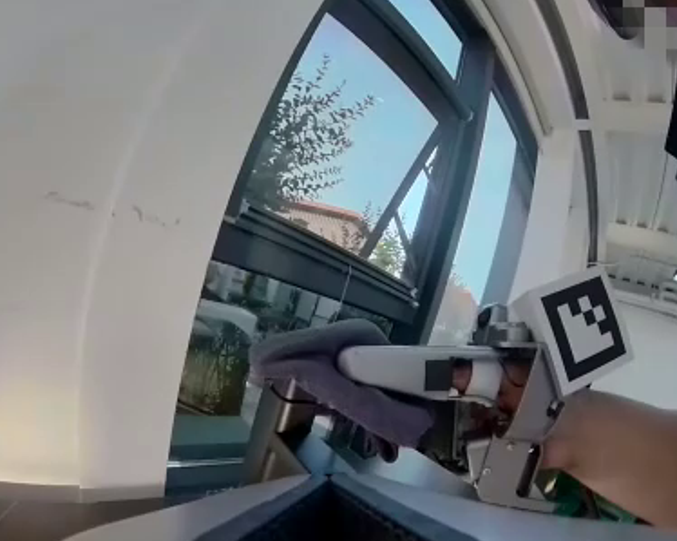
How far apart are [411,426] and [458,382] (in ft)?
0.15

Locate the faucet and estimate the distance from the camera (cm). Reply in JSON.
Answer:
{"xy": [272, 427], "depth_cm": 20.6}

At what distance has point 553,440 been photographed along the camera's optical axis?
135 mm

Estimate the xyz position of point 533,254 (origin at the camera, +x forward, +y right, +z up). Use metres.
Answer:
(1.557, 1.210, 0.154)

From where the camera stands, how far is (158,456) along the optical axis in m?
0.21

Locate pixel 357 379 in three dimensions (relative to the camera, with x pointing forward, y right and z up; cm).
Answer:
(17.0, 1.3, -7.1)

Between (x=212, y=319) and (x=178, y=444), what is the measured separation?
393mm

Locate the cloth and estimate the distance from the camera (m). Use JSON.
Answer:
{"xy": [326, 360], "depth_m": 0.183}

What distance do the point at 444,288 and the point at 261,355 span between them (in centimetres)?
92.8

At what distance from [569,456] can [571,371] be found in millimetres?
78

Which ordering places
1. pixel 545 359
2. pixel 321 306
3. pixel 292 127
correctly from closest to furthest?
pixel 545 359
pixel 292 127
pixel 321 306

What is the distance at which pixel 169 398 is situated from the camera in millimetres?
227

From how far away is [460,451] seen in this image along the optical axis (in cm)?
16.3

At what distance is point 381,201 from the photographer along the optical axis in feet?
3.10

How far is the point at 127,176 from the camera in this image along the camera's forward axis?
0.20 m

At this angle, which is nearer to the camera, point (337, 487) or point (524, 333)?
point (337, 487)

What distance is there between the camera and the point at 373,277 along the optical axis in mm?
806

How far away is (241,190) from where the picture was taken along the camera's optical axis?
54.5 centimetres

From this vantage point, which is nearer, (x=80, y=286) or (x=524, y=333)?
(x=524, y=333)
